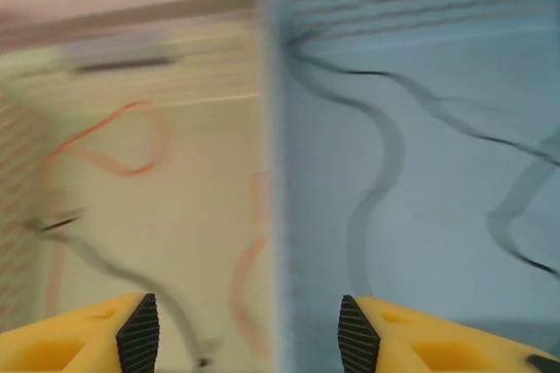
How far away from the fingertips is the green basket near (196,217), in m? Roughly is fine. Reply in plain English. From the fingertips, the distance to the green basket near (196,217) comes to 0.22 m.
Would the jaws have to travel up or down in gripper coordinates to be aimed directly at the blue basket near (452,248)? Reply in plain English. To aim directly at the blue basket near (452,248), the end effector must shift, in its own frame, down.
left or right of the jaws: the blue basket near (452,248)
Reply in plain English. The blue basket near (452,248) is positioned to the gripper's right.
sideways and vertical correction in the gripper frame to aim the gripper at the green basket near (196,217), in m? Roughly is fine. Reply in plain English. To center the green basket near (196,217) on the tool axis, the gripper moves 0.04 m left and 0.10 m down.
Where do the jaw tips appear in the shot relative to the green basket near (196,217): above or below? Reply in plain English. The jaw tips appear below the green basket near (196,217) in the shot.
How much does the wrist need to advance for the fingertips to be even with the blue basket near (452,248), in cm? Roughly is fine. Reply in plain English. The remaining forward travel before the fingers are even with the blue basket near (452,248) is 15 cm.
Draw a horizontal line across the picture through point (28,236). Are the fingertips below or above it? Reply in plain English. The fingertips appear below point (28,236) in the picture.
